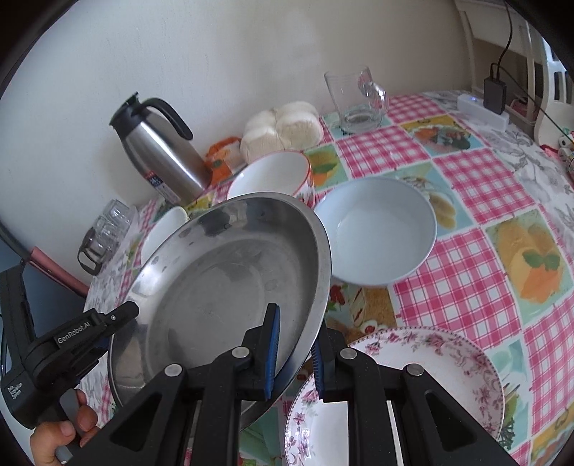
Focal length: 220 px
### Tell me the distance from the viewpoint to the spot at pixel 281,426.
About 6.4 in from the camera.

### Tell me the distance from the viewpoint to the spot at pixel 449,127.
About 10.4 in from the camera.

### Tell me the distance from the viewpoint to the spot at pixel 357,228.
About 8.4 in from the camera.

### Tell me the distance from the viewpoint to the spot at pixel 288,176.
About 11.7 in from the camera.

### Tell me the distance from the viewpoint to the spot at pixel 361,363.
About 2.7 in from the camera.

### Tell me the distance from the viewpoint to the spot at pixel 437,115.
About 11.4 in from the camera.

